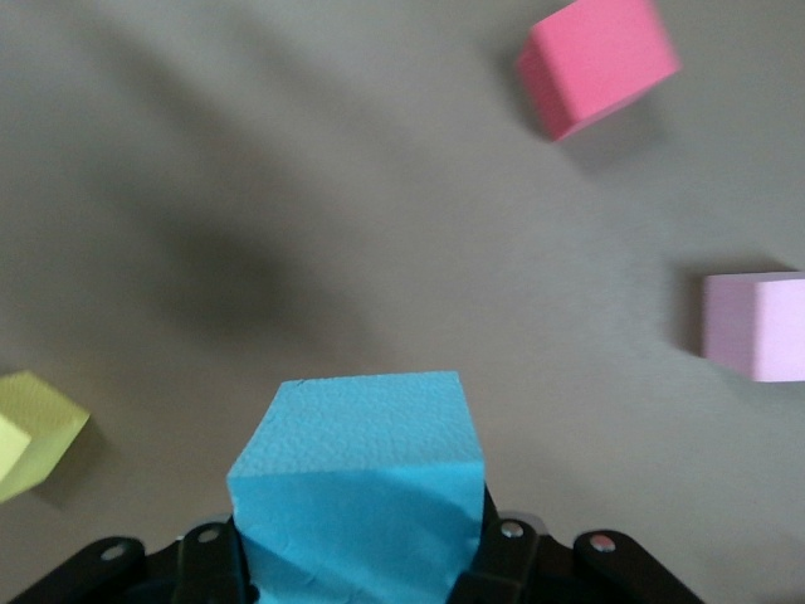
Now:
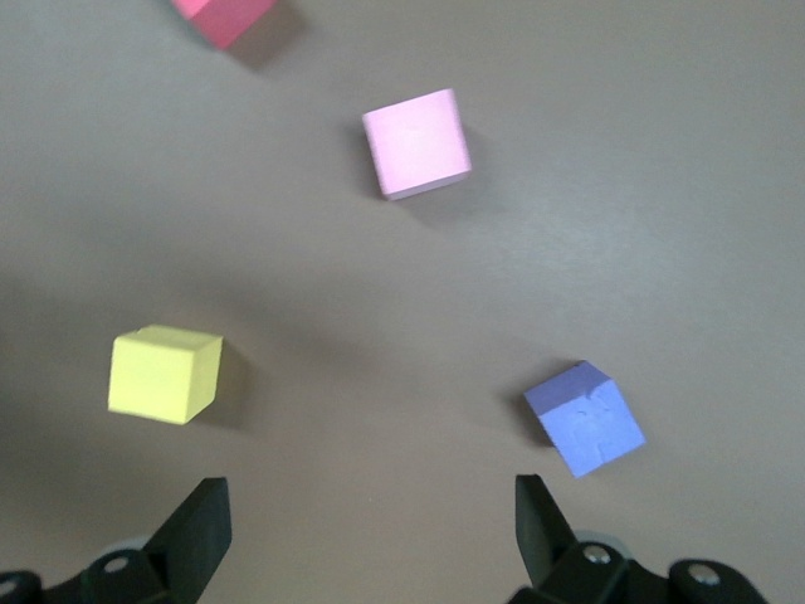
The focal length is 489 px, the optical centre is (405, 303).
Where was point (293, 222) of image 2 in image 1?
[584, 353]
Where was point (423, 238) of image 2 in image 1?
[730, 407]
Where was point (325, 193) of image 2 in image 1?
[631, 329]
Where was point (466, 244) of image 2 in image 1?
[779, 426]
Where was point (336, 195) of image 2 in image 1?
[643, 335]
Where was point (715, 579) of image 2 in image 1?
on the gripper
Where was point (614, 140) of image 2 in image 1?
out of view
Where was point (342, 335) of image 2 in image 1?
[602, 492]
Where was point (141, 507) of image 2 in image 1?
out of view
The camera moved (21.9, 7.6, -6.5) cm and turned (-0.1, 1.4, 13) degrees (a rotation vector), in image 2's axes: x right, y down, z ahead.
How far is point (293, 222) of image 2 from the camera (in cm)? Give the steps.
Same point in image 1: (584, 353)
Lens distortion: small
Corrected for the turn = (584, 353) rotated by (0.1, -1.4, -13) degrees = (577, 312)
Shift in x = 577 - 293 = 284 px
Pixels from centre = 577 - 405 = 172 px
Depth = (focal length * move right - pixels from centre * move ahead) / shift = (489 * 21.9 - 172 * (-6.5)) / 284 = (10709.1 - (-1118)) / 284 = 11827.1 / 284 = 41.6 cm
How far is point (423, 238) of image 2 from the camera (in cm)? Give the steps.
Same point in image 1: (730, 407)
Lens distortion: small
Corrected for the turn = (730, 407) rotated by (0.1, -1.4, -13) degrees = (728, 331)
Shift in x = 728 - 423 = 305 px
Pixels from centre = 728 - 405 = 323 px
Depth = (focal length * move right - pixels from centre * move ahead) / shift = (489 * 21.9 - 323 * (-6.5)) / 305 = (10709.1 - (-2099.5)) / 305 = 12808.6 / 305 = 42.0 cm
